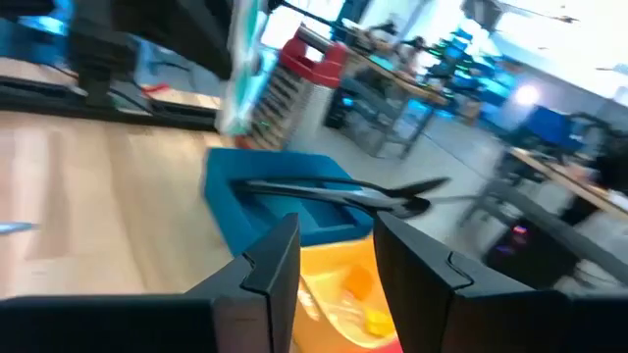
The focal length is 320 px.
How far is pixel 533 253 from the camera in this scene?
7.555 ft

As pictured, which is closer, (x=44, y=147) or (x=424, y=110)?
(x=44, y=147)

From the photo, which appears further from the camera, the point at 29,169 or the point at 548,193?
the point at 548,193

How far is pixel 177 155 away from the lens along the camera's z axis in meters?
0.528

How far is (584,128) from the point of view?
2.681 meters

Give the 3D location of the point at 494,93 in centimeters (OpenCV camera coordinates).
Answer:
(273.2, -120.7, 476.1)

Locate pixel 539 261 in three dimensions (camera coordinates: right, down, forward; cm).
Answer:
(163.6, 63.1, 227.7)

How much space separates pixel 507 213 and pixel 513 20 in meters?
3.211

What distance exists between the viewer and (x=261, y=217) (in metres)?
0.484

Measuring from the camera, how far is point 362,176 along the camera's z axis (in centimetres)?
295.8

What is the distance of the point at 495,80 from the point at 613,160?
264.3 centimetres

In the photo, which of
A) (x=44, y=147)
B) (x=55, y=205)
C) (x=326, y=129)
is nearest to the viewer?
(x=55, y=205)

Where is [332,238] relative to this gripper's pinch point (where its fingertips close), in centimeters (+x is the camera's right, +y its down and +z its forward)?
(1.5, 6.7, 31.3)

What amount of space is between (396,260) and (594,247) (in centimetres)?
287.1

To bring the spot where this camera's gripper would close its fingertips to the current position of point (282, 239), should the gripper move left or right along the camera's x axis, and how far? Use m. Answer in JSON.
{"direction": "left", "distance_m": 0.018}

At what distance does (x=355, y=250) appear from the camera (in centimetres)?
45.1

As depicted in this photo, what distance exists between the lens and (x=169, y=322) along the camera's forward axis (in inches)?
1.33

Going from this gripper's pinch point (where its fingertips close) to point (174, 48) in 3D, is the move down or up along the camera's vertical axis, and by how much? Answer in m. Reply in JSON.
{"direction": "up", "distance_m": 0.087}

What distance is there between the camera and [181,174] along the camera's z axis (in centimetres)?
49.1

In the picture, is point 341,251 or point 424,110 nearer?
point 341,251

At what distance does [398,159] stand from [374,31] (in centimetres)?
156.9

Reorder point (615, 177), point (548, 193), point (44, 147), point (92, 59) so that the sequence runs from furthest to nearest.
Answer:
point (548, 193) > point (615, 177) > point (92, 59) > point (44, 147)

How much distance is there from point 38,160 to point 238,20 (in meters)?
0.390

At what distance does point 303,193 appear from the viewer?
19.20 inches

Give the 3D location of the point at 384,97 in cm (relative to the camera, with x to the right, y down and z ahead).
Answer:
(79.9, -85.1, 355.6)

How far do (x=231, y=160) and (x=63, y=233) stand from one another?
0.222m

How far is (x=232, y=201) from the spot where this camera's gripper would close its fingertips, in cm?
30.0
